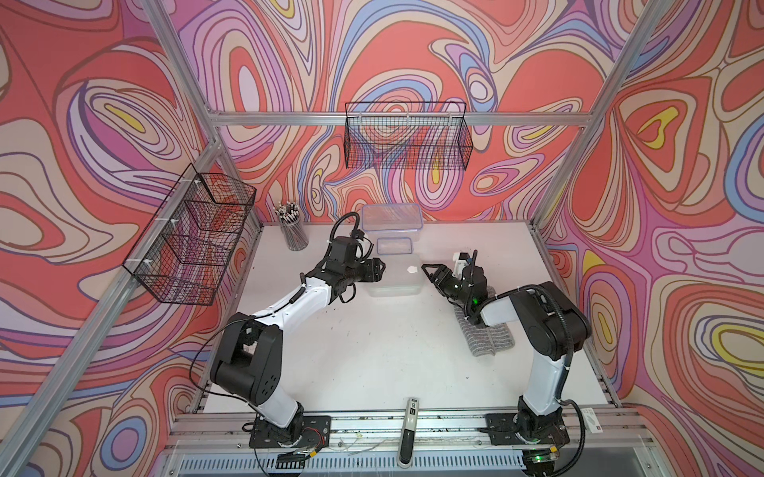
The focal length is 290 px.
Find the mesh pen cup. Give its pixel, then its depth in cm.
(296, 238), 109.3 cm
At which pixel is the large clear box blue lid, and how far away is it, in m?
(377, 220), 1.249 m
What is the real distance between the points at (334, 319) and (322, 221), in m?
0.47
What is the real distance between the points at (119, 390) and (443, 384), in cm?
76.1
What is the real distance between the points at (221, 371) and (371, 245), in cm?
43.3
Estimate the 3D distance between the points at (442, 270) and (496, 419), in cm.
41.9
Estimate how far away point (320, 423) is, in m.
0.75
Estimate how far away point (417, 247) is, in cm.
114.4
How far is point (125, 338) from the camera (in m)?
0.64
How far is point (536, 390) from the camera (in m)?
0.62
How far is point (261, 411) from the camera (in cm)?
54.6
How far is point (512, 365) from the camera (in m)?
0.87
